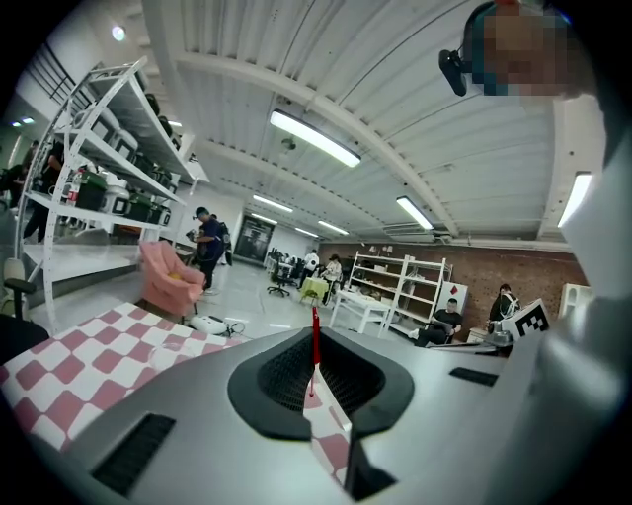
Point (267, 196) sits four hundred sixty-eight centimetres from the camera.
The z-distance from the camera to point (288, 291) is four hundred fifty-one centimetres.
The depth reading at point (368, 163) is two hundred seven centimetres.
